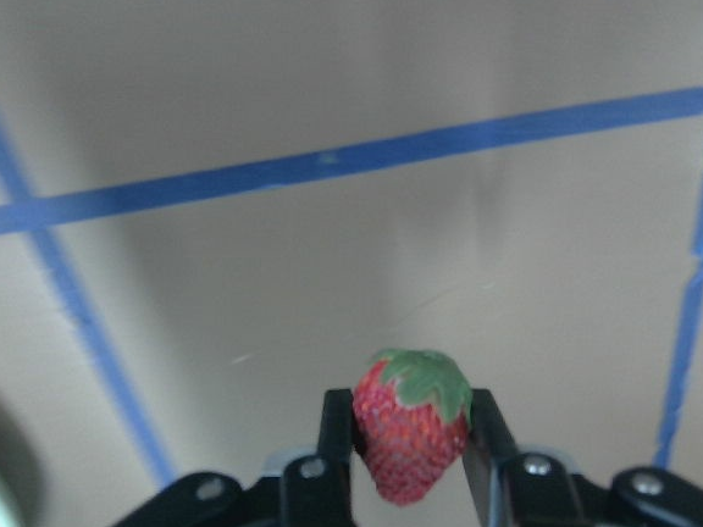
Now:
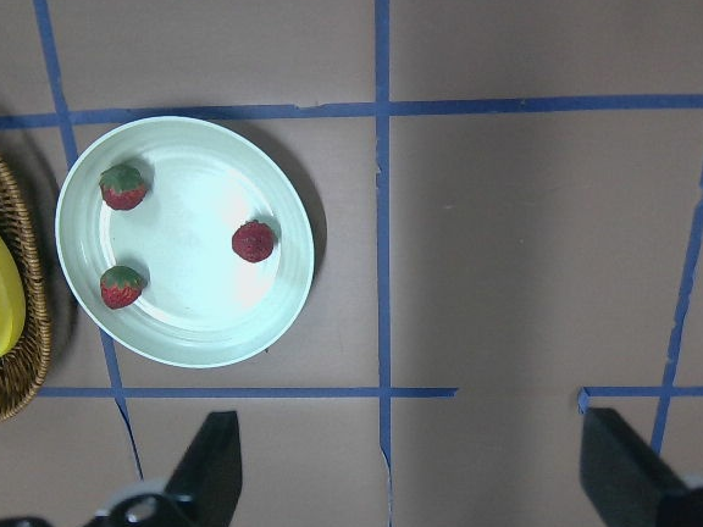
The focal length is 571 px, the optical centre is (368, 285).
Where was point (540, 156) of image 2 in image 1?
[386, 252]
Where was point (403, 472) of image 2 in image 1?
out of view
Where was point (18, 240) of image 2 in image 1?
out of view
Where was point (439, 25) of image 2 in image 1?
[90, 17]
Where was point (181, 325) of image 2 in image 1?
out of view
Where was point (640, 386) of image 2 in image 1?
hidden
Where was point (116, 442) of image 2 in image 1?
out of view
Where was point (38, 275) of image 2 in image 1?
out of view
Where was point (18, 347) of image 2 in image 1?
out of view
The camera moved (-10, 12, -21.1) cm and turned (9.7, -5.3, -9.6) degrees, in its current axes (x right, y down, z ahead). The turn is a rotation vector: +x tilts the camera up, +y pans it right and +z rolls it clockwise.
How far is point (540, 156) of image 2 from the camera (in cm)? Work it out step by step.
Same point in image 1: (386, 252)
Lens distortion: small
Without the rotation = (386, 252) rotated by (-9.7, 5.3, 9.6) degrees = (436, 357)
Shift in y = 357 − 156 = 201 px
Pixels from centre = 357 − 285 = 72 px
Depth = (focal length × move down − pixels from centre × move ahead) ÷ shift = (571 × 12 − 72 × (-21.1)) ÷ 201 = (6852 − (-1519.2)) ÷ 201 = 8371.2 ÷ 201 = 41.6 cm
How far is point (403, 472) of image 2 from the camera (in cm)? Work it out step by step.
Same point in image 1: out of view, so can't triangulate
Estimated depth ≈ 52.3 cm
